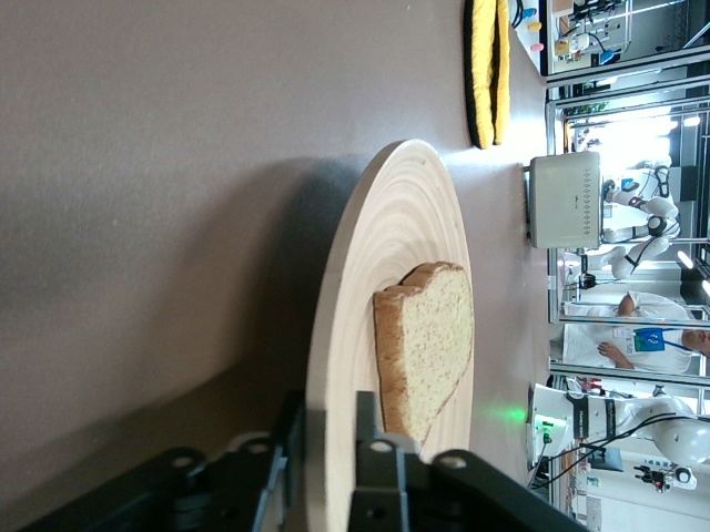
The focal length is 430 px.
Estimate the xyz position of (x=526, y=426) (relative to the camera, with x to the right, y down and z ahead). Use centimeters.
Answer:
(43.8, 40.5, 111.4)

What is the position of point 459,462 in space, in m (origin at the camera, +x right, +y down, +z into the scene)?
(0.026, 0.049, 0.110)

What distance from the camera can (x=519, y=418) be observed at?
39.58 inches

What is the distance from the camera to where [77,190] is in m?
0.130

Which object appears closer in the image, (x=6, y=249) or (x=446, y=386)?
(x=6, y=249)

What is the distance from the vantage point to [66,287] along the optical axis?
127 mm

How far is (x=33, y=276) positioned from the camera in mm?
119

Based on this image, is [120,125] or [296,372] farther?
[296,372]

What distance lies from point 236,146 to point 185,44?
0.043m

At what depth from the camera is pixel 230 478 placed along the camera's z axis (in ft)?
0.334

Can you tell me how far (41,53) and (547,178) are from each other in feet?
3.792

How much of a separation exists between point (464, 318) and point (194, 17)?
0.288 m

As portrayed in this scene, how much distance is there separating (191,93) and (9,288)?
9.6 centimetres

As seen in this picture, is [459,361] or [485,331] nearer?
[459,361]

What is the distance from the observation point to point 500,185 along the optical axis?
79.1 cm

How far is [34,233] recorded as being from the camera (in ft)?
0.392

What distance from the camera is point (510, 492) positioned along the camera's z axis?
9.9 cm
